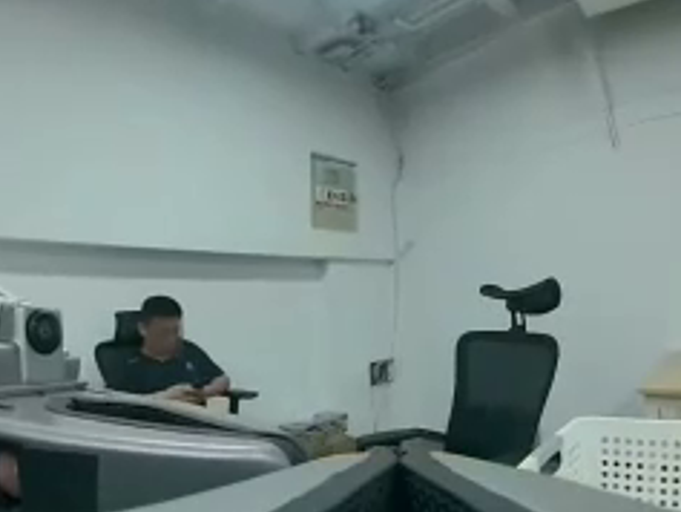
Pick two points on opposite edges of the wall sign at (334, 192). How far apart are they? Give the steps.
True size ≈ 57.6 cm
Endpoints: (334, 159), (334, 231)
Size in the image = 231 − 159 = 72 px
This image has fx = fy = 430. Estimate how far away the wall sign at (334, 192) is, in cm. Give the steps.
Distance = focal length × true size ÷ size in the image = 430 × 57.6 ÷ 72 = 344.0 cm
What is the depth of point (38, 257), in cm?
182.0
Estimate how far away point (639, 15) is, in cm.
246.7
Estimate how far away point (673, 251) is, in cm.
232.6
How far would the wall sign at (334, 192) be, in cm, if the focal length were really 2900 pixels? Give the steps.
Distance = focal length × true size ÷ size in the image = 2900 × 57.6 ÷ 72 = 2320.0 cm
